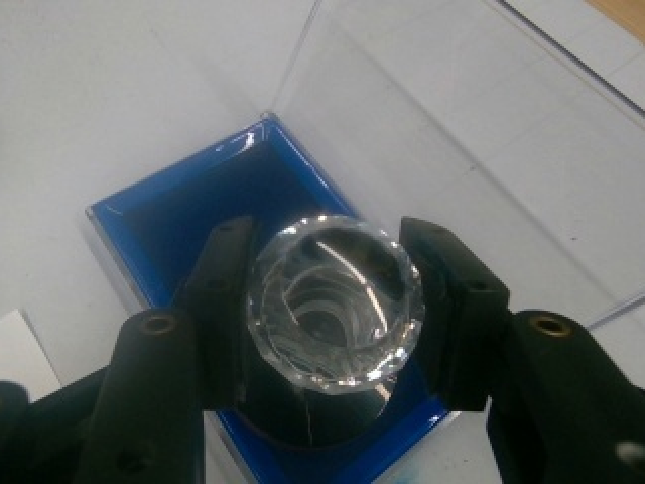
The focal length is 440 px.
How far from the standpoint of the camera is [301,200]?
0.174 m

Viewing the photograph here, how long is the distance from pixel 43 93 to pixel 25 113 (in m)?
0.014

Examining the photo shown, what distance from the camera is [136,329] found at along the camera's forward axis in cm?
6.9

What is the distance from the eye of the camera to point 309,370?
8.3 centimetres

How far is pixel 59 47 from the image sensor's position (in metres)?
0.210

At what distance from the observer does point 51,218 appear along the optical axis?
0.171 m

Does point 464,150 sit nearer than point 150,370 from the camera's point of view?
No

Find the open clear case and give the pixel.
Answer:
(470,132)

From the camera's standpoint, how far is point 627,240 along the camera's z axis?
8.17 inches

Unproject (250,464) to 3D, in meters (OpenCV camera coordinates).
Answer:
(-0.022, 0.067, 0.131)

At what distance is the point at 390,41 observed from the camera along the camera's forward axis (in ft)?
0.801

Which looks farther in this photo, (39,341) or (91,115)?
(91,115)

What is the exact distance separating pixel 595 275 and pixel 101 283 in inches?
8.08

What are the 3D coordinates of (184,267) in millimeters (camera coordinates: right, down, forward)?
(-50, 9, 155)

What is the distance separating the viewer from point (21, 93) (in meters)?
0.195

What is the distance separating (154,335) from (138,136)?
152mm

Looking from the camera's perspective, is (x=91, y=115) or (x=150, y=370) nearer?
(x=150, y=370)

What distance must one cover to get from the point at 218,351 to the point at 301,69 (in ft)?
0.604
